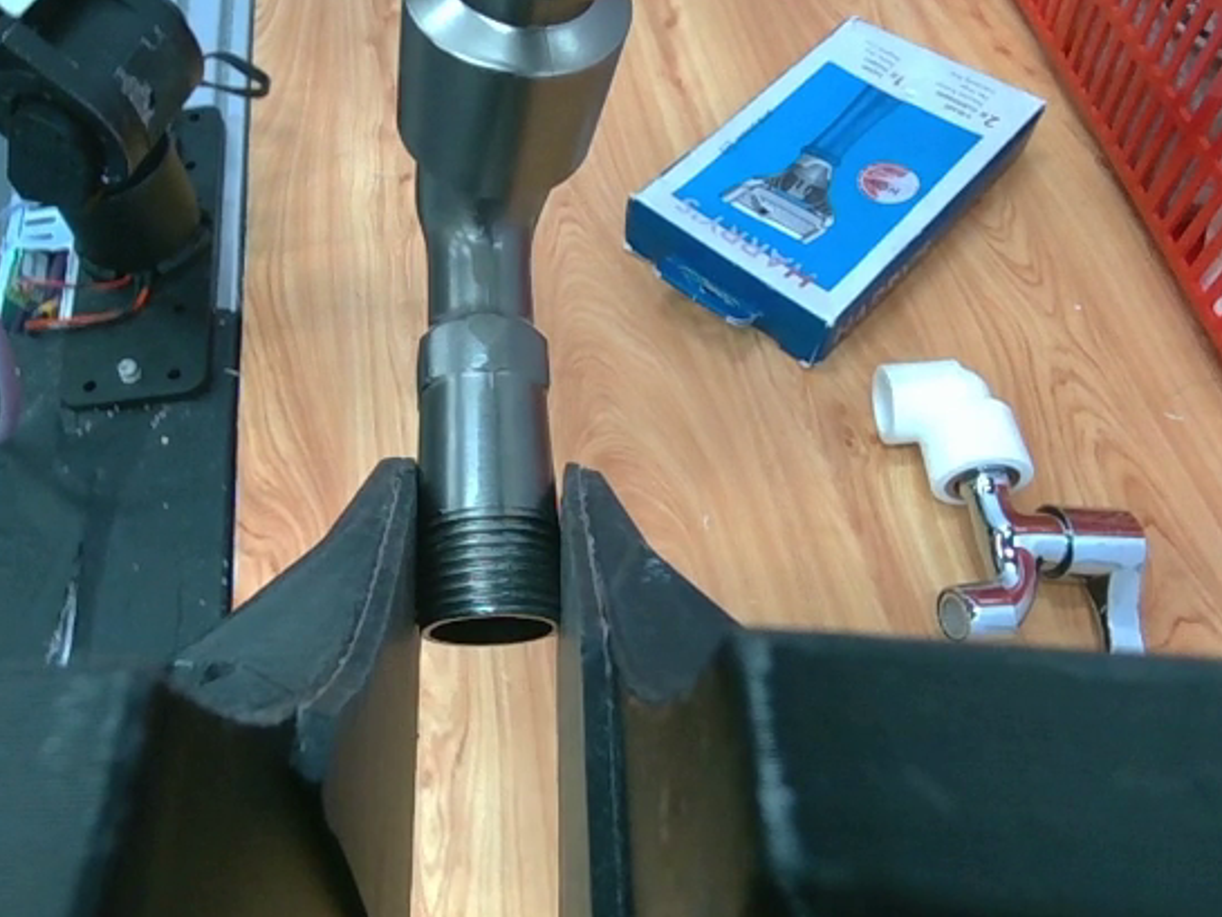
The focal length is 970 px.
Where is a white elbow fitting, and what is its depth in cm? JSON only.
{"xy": [938, 411], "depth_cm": 38.4}
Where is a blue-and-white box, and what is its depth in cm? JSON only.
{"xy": [788, 220], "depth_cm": 44.9}
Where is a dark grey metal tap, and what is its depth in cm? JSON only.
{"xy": [516, 3], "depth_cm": 10.9}
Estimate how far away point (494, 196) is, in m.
0.135
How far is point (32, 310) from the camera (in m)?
0.483
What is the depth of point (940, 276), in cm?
46.1
